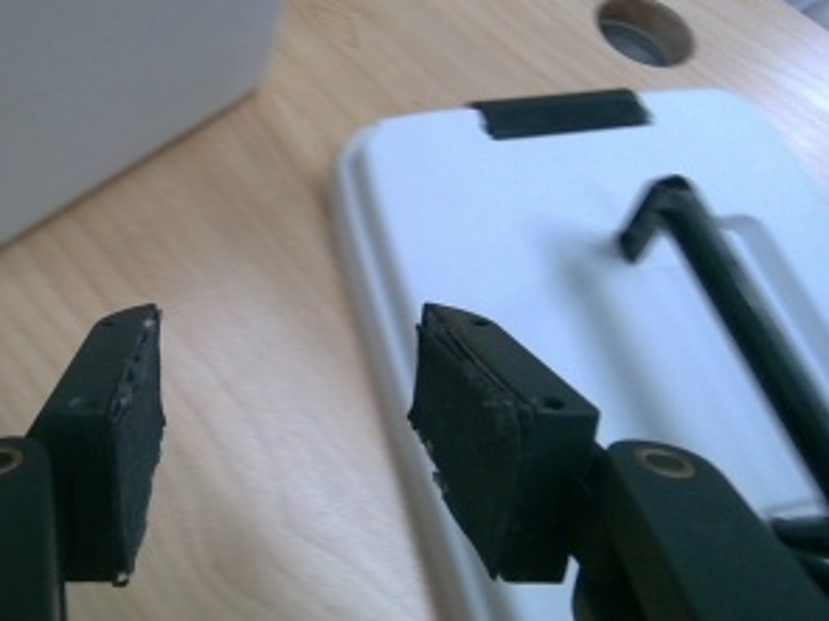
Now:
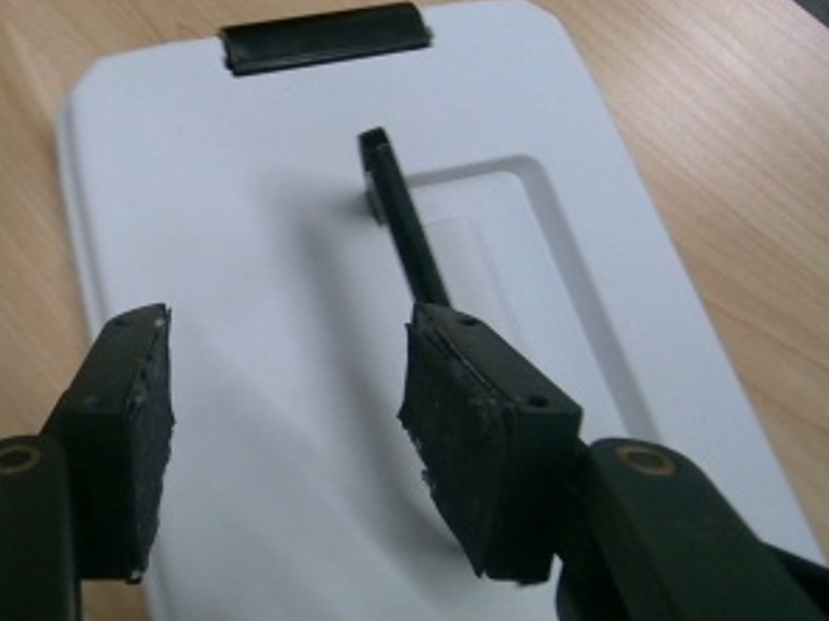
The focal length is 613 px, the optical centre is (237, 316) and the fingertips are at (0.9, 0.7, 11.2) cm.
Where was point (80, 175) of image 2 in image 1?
[372, 210]
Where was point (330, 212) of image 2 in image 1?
[589, 253]
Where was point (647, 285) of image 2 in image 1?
out of view
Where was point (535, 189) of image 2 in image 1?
[755, 244]
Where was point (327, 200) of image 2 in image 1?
[586, 243]
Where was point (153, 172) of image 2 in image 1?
[438, 212]
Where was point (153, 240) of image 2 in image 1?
[445, 267]
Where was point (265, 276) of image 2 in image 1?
[542, 303]
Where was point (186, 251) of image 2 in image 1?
[474, 278]
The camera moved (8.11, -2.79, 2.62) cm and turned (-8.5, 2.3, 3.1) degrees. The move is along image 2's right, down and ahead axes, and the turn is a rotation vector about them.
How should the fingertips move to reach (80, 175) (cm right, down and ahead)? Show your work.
Match in image 1: (372, 210)
Lens distortion: small
With the camera's turn undone = (372, 210) rotated by (8.5, -2.3, -3.1) degrees = (342, 108)
Shift in x = 342 − 80 = 262 px
Pixels from centre = 342 − 237 = 105 px
Depth = (focal length × move right − pixels from centre × move ahead) / shift = (613 × 8.11 − 105 × 2.62) / 262 = (4971.43 − 275.1) / 262 = 4696.33 / 262 = 17.9 cm
Right of the camera = (x − centre x) × depth / focal length = (80 − 237) × 17.9 / 613 = -4.6 cm
Down from the camera = (y − centre y) × depth / focal length = (175 − 316) × 17.9 / 613 = -4.1 cm
From the fingertips = (right, down, depth) − fingertips = (-4.6, -4.1, 17.9) − (0.9, 0.7, 11.2) = (-5.5, -4.8, 6.7) cm
If I closed now, would that point be between the fingertips? no
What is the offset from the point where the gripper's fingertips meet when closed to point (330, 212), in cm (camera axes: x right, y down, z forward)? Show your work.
Match in image 1: (589, 253)
Lens distortion: small
With the camera's turn undone = (589, 253) rotated by (8.5, -2.3, -3.1) degrees = (560, 143)
Shift in x = 560 − 330 = 230 px
Pixels from centre = 560 − 237 = 323 px
Depth = (focal length × move right − pixels from centre × move ahead) / shift = (613 × 8.11 − 323 × 2.62) / 230 = (4971.43 − 846.26) / 230 = 4125.17 / 230 = 17.9 cm
Right of the camera = (x − centre x) × depth / focal length = (330 − 237) × 17.9 / 613 = 2.7 cm
Down from the camera = (y − centre y) × depth / focal length = (212 − 316) × 17.9 / 613 = -3.0 cm
From the fingertips = (right, down, depth) − fingertips = (2.7, -3.0, 17.9) − (0.9, 0.7, 11.2) = (1.8, -3.7, 6.7) cm
If I closed now, would that point be between the fingertips? no
